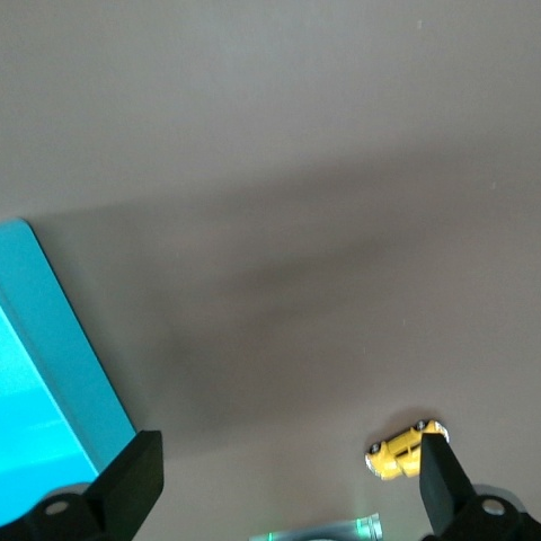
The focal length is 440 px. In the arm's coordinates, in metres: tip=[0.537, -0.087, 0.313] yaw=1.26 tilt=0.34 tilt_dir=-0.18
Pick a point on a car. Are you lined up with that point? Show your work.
Car: pixel (399, 450)
Going straight down, the gripper lands at: (295, 209)
Error right in the image: about 0.120 m
Error up in the image: about -0.313 m
Image right, in the arm's axes = (cos(yaw), sin(yaw)) = (cos(1.26), sin(1.26)) = (0.306, 0.952)
Image up, in the arm's axes = (-sin(yaw), cos(yaw)) = (-0.952, 0.306)
Move = error right * image right + error up * image up = 0.120 * (0.306, 0.952) + (-0.313) * (-0.952, 0.306) = (0.335, 0.018) m
Goal = tip + move = (0.537, -0.087) + (0.335, 0.018) = (0.872, -0.069) m
Length of the move = sqrt(0.335^2 + 0.018^2) = 0.335 m
Lined up (within 0.02 m)? 0.335 >= 0.02, so no
